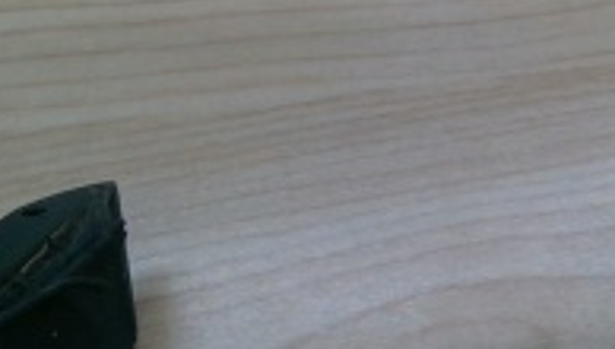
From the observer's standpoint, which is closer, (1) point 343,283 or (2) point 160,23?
(1) point 343,283

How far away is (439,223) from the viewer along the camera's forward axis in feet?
0.342

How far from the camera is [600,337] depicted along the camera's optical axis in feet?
0.311

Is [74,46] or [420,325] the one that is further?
[74,46]

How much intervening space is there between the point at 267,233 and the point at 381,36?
4.2 cm

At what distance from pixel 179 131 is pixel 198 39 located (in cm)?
1.9

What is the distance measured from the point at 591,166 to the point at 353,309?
4.6 cm

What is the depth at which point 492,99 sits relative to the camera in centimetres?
11.5

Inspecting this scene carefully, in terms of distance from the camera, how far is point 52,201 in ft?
0.269

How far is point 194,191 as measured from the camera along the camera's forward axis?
10.9cm

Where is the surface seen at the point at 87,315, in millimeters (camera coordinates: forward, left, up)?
(77, 23, -15)

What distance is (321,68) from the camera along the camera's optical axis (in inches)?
4.68

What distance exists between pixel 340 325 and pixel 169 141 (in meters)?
0.041

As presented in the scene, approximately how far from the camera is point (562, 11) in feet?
0.404

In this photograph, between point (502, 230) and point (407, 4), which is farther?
point (407, 4)

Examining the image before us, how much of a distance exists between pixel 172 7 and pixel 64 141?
0.031 metres

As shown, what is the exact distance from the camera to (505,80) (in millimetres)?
116

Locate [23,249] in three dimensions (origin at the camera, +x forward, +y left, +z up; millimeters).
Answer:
(71, 27, -7)

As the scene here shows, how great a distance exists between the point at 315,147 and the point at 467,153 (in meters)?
0.025

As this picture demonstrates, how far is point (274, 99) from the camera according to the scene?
11.6 cm

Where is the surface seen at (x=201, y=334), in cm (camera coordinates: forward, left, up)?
(9.8, 1.5, -2.3)
